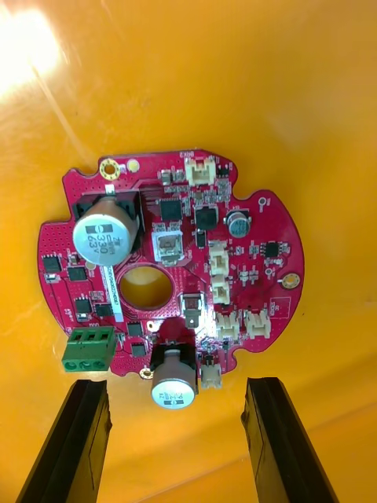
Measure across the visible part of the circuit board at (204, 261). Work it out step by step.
True size ~ 9.1 cm
Edges: (39, 272), (302, 256)
Size in the image = sqrt((302 - 39)**2 + (272 - 256)**2) = 263 px
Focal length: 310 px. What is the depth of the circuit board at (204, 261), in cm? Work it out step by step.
Depth = focal length * true size / size in the image = 310 * 9.1 / 263 = 10.7 cm
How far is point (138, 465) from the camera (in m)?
0.17
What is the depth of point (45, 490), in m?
0.07
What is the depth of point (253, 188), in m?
0.11
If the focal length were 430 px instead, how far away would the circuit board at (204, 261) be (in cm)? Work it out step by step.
Depth = focal length * true size / size in the image = 430 * 9.1 / 263 = 14.9 cm
